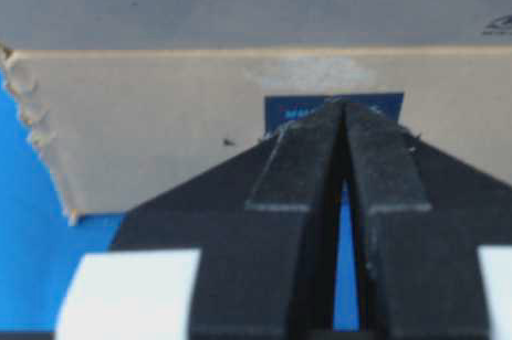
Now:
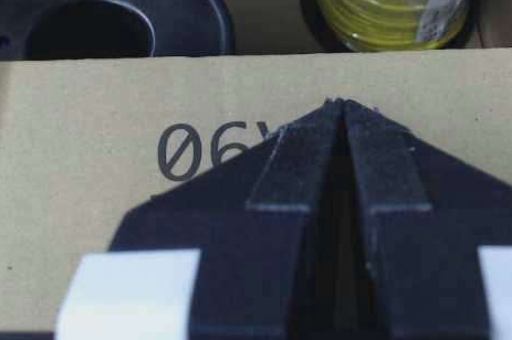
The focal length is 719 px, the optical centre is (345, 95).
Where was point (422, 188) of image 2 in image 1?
on the gripper
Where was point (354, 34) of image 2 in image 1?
out of view
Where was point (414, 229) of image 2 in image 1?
on the gripper
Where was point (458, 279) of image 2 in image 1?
on the gripper
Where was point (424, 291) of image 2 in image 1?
on the gripper
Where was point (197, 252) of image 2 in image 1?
on the gripper
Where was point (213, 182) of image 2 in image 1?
on the gripper
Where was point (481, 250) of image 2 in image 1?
on the gripper
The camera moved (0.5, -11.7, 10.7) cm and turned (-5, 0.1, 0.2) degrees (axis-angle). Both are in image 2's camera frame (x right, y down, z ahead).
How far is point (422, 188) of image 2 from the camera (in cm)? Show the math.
Same point in image 1: it moves with the camera, so can't triangulate
Depth ~ 10.5 cm
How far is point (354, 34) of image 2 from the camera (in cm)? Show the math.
Same point in image 1: out of view, so can't triangulate
Depth ~ 31.7 cm
